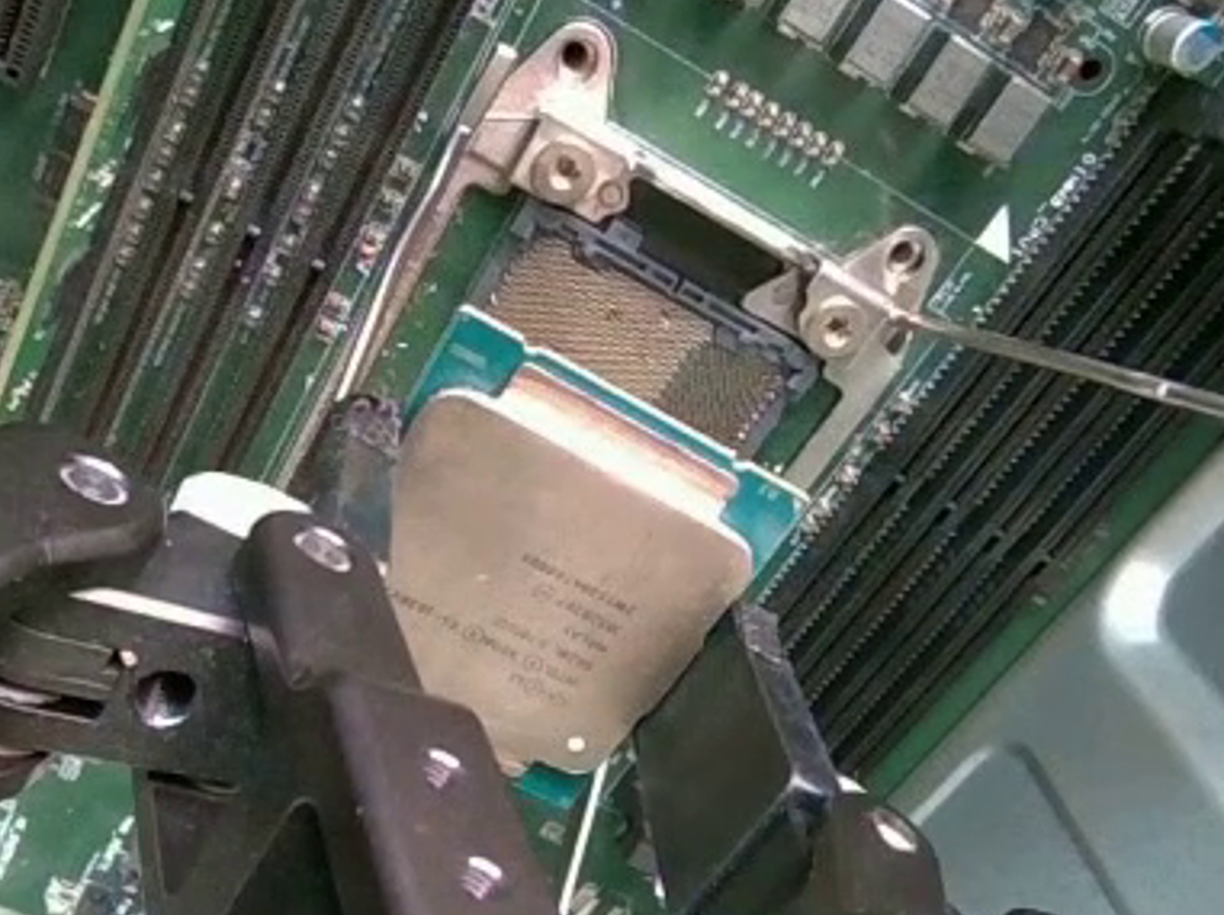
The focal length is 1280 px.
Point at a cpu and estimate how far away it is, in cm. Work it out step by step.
Pixel: (583, 598)
Edge pixels: (392, 482), (695, 650)
Apparent size = √((695 − 392)² + (650 − 482)²) = 346 px
Actual size ≈ 4.1 cm
Distance = focal length × actual size / apparent size = 1280 × 4.1 / 346 = 15.2 cm
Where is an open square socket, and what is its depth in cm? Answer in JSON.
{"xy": [656, 303], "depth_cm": 18.5}
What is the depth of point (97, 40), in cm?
16.9
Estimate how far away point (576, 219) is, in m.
0.18
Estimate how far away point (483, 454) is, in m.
0.14
